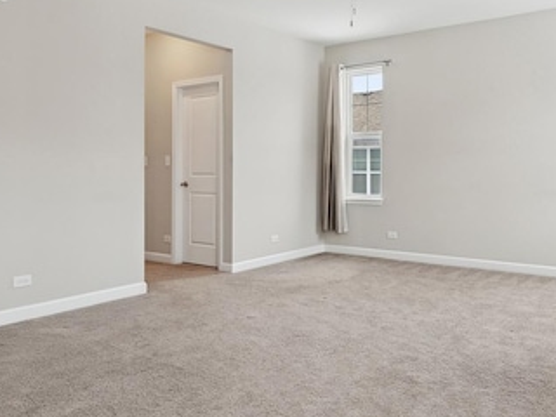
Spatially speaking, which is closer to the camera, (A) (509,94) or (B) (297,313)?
(B) (297,313)

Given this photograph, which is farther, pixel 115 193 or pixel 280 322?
pixel 115 193

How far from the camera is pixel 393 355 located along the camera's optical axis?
125 inches

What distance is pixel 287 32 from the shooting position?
6283 mm

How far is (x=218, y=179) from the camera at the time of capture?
6.15 meters

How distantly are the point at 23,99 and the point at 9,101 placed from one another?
0.32 feet

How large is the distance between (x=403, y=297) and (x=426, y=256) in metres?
1.69

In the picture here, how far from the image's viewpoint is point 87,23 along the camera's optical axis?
14.9 ft

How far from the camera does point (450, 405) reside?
2446mm

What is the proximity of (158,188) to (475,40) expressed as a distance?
428 centimetres

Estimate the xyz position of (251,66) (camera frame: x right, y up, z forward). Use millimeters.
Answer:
(-275, 1627, 5951)

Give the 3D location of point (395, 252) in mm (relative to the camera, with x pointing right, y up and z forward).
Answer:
(1498, -553, 6398)

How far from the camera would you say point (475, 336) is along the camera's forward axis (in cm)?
343

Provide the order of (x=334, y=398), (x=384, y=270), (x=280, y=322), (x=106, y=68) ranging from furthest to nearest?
(x=384, y=270) → (x=106, y=68) → (x=280, y=322) → (x=334, y=398)

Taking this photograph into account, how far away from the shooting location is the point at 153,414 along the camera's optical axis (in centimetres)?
258

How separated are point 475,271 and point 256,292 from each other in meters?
2.41

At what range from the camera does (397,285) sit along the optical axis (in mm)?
5019

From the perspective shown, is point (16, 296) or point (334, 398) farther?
point (16, 296)

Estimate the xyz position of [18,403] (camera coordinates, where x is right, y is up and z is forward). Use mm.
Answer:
(-1211, -927, 2801)

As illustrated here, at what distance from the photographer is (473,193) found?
5627mm

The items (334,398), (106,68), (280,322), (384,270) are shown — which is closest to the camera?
(334,398)

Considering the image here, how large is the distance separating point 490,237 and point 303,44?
339 cm

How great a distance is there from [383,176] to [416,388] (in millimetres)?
4051
